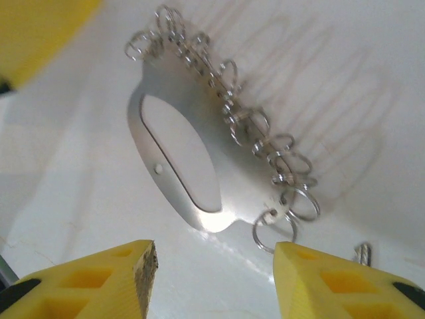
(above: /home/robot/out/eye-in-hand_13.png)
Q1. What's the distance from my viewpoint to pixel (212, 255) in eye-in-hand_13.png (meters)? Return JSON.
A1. {"estimate_m": 0.170}

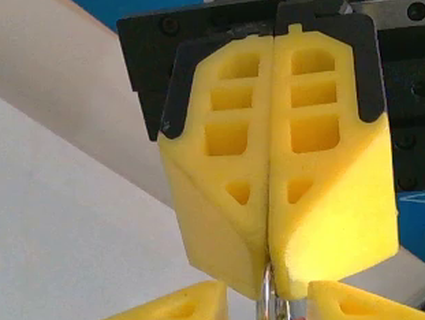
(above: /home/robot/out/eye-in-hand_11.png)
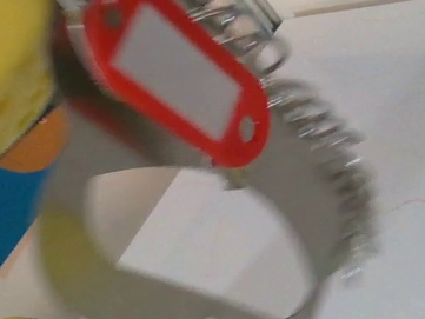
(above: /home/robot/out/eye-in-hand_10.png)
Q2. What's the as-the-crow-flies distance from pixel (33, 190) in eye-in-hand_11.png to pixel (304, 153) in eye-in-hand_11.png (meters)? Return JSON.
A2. {"estimate_m": 0.521}

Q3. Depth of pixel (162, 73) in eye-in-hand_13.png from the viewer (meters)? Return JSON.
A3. {"estimate_m": 0.191}

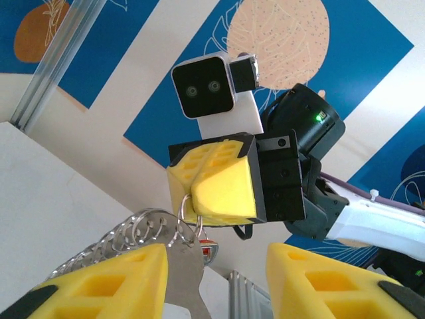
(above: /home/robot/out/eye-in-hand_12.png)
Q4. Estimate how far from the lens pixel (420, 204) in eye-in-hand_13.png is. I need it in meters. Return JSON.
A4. {"estimate_m": 0.118}

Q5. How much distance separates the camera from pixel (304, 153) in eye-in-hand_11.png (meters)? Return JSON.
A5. {"estimate_m": 0.105}

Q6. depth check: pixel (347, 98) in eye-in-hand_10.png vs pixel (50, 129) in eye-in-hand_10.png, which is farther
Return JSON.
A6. {"estimate": "pixel (50, 129) in eye-in-hand_10.png"}

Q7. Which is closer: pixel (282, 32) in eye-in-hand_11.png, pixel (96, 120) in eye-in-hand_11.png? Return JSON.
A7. {"estimate": "pixel (282, 32) in eye-in-hand_11.png"}

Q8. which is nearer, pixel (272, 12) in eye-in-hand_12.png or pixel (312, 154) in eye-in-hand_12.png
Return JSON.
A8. {"estimate": "pixel (312, 154) in eye-in-hand_12.png"}

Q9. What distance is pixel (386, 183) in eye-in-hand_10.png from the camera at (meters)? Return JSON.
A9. {"estimate_m": 0.487}

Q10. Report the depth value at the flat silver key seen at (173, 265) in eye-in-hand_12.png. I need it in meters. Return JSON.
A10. {"estimate_m": 0.119}

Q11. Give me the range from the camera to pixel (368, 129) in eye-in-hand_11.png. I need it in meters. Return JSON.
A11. {"estimate_m": 0.105}

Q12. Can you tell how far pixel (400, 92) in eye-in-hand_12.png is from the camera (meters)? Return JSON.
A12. {"estimate_m": 0.627}

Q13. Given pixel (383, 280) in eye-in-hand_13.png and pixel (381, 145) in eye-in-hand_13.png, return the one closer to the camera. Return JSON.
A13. {"estimate": "pixel (383, 280) in eye-in-hand_13.png"}

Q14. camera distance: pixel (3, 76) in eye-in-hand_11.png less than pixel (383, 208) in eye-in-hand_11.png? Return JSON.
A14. {"estimate": false}

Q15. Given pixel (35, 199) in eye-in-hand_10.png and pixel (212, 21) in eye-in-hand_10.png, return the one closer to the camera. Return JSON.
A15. {"estimate": "pixel (212, 21) in eye-in-hand_10.png"}

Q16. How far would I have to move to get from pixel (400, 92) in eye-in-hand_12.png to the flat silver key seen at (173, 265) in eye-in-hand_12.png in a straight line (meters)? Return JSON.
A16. {"estimate_m": 0.725}

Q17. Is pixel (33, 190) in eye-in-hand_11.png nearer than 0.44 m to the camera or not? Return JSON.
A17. {"estimate": false}

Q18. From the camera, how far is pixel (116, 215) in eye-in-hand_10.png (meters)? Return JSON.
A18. {"estimate_m": 0.795}

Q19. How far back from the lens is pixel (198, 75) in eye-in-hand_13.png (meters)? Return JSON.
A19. {"estimate_m": 0.175}

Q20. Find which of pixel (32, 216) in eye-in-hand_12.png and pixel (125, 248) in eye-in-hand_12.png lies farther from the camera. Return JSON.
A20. {"estimate": "pixel (32, 216) in eye-in-hand_12.png"}

